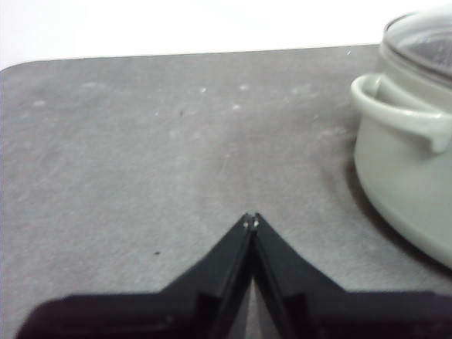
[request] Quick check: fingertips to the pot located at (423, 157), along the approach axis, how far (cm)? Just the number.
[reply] 9.1
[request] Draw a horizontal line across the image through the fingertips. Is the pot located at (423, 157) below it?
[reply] no
